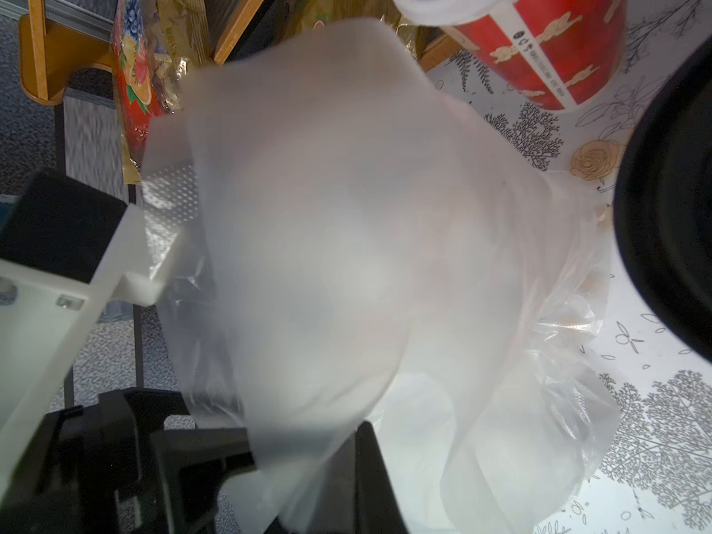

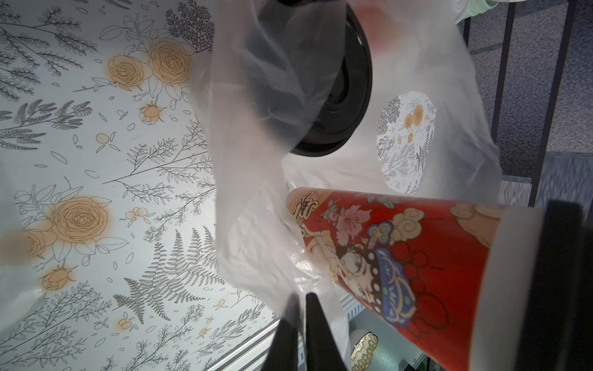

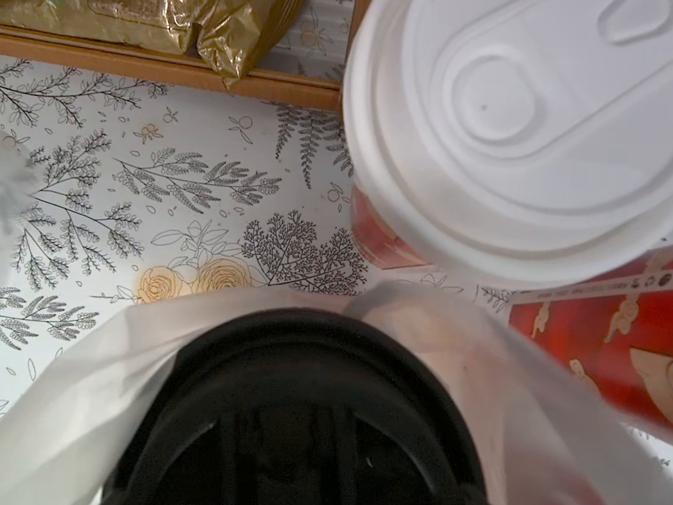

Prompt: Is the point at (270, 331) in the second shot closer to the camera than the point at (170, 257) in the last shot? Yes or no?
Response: no

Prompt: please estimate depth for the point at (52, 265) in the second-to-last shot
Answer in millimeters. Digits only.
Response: 198

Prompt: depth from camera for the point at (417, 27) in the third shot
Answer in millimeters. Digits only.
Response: 102

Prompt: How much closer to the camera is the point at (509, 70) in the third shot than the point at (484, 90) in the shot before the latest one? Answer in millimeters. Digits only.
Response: 448

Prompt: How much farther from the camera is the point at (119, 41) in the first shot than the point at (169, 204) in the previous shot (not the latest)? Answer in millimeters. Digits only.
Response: 114

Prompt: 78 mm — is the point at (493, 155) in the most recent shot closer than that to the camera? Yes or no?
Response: no

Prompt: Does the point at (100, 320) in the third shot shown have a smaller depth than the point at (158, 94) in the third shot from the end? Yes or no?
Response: yes

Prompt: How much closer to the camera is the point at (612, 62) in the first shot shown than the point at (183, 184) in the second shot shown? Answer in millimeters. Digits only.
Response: 58

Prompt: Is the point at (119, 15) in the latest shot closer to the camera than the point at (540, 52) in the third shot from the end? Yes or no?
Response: no

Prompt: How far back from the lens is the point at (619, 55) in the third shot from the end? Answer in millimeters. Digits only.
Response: 192

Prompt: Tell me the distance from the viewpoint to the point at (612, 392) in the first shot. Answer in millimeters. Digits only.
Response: 215

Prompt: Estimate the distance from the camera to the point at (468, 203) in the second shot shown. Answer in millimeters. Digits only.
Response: 84

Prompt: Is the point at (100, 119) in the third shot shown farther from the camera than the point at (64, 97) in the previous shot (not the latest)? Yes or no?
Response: yes

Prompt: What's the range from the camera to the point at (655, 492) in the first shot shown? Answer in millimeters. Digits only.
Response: 200

